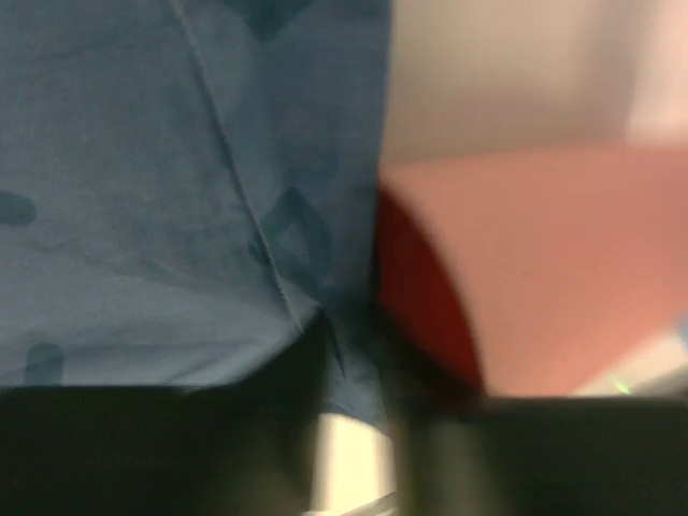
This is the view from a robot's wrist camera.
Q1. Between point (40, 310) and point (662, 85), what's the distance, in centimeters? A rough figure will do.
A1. 22 cm

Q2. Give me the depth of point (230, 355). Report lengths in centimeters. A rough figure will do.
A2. 16 cm

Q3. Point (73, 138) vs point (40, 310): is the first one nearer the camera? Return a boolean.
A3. true

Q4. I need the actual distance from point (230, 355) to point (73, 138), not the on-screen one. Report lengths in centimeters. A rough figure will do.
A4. 9 cm

